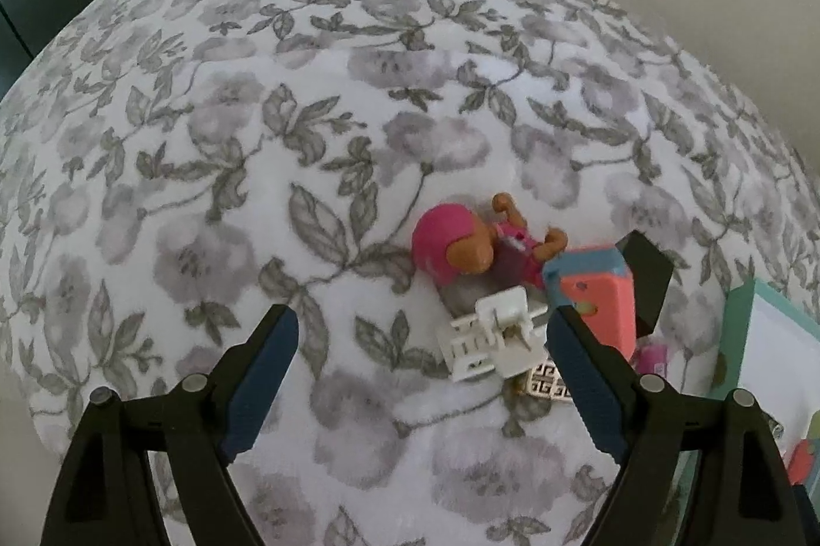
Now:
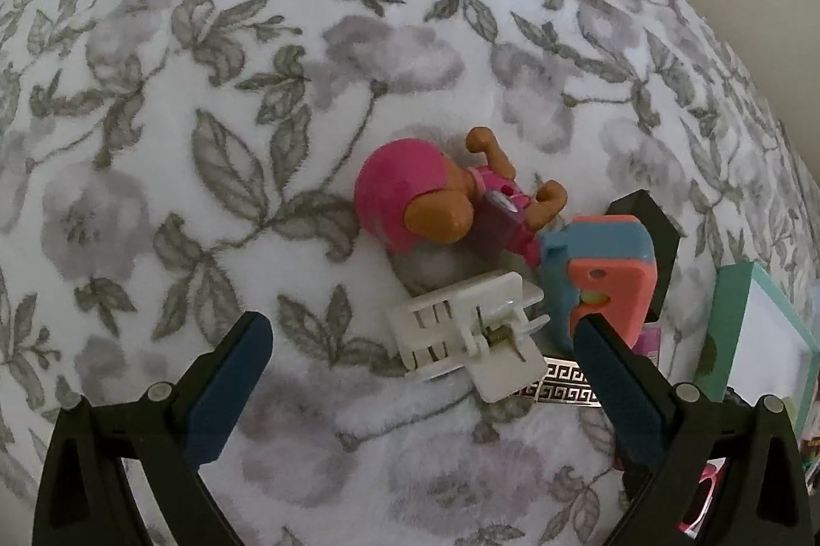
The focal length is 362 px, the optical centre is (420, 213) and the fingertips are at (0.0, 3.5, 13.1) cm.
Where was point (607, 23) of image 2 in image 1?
[608, 94]
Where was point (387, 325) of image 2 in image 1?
[436, 338]
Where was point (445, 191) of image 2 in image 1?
[472, 236]
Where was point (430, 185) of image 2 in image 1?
[462, 233]
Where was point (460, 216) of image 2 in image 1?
[483, 253]
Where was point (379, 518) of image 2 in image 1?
[421, 501]
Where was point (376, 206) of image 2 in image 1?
[426, 251]
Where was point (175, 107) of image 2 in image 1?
[273, 180]
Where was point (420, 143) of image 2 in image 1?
[456, 205]
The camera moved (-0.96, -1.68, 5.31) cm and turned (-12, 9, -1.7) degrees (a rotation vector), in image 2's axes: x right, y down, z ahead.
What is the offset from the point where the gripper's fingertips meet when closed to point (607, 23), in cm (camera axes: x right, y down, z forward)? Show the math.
In image 1: (608, 94)
Lens distortion: too large to triangulate
Estimated depth ≈ 19.5 cm
Right of the camera ≈ 12.6 cm
Down from the camera ≈ -12.8 cm
From the fingertips = (right, down, depth) - fingertips = (12.6, -12.8, 19.5) - (0.0, 3.5, 13.1) = (12.6, -16.3, 6.4) cm
Is that point where the fingertips would close? no
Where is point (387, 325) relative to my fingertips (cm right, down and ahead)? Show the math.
In image 1: (436, 338)
Lens distortion: small
Corrected for the turn = (436, 338) rotated by (12, -9, 1.7) degrees = (377, 258)
Disparity in y = 258 - 325 = -67 px
Pixels from centre = 258 - 213 = 45 px
Depth = (focal length × move down - pixels from centre × move ahead) / disparity = (362 × (-1.68) - 45 × 5.31) / (-67) = (-608.16 - 238.95) / (-67) = -847.11 / (-67) = 12.6 cm
Right of the camera = (x - centre x) × depth / focal length = (387 - 420) × 12.6 / 362 = -1.1 cm
Down from the camera = (y - centre y) × depth / focal length = (325 - 213) × 12.6 / 362 = 3.9 cm
From the fingertips = (right, down, depth) - fingertips = (-1.1, 3.9, 12.6) - (0.0, 3.5, 13.1) = (-1.1, 0.4, -0.5) cm
Is that point where the fingertips would close? yes
